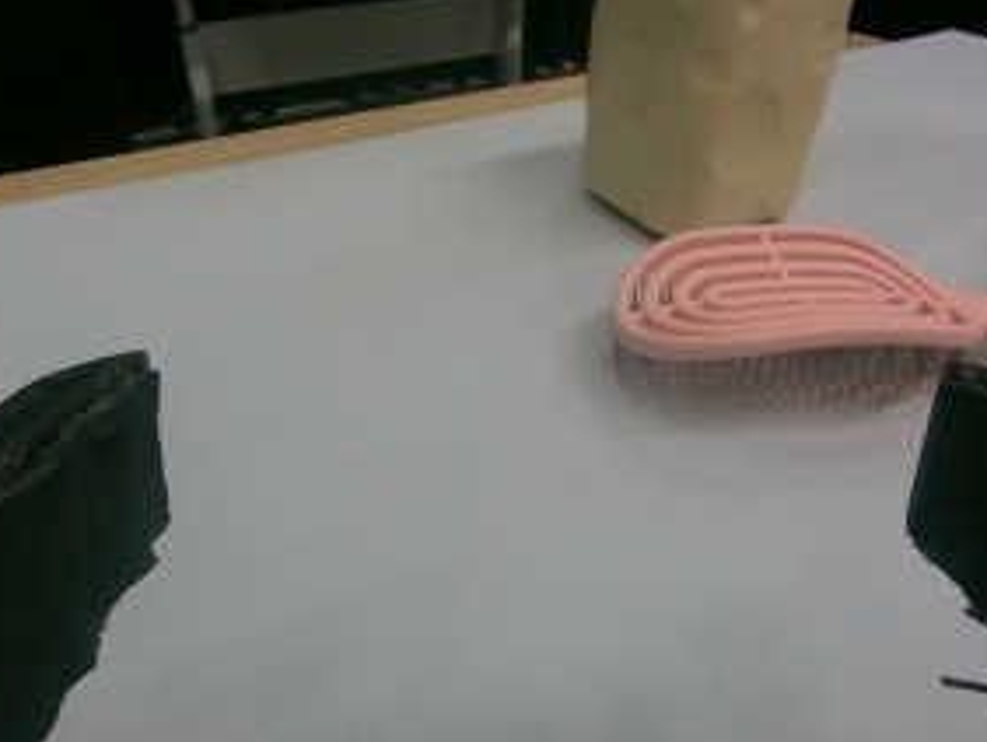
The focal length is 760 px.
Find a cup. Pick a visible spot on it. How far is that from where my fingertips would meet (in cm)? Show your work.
Where the fingertips would meet: pixel (530, 408), depth ≈ 11.4 cm
Cup: pixel (719, 8), depth ≈ 27.5 cm
Ahead = object depth − fingertip depth = 27.5 − 11.4 = 16.1 cm
Right of the fingertips ≈ 8.3 cm
Down from the fingertips ≈ -13.5 cm
Straight-line distance = √(ahead² + right² + down²) = √(16.1² + 8.3² + (-13.5)²) = 22.6 cm
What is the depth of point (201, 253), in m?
0.337
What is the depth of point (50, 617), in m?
0.067
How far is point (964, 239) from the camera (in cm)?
34.4
